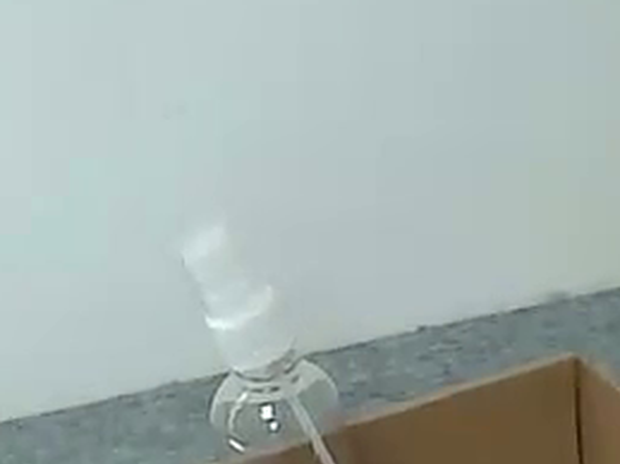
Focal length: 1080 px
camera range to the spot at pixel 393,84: 59 centimeters
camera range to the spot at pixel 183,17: 56 centimeters
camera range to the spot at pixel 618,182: 64 centimeters
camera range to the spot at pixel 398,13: 57 centimeters
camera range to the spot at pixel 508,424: 49 centimeters
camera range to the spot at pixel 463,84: 60 centimeters
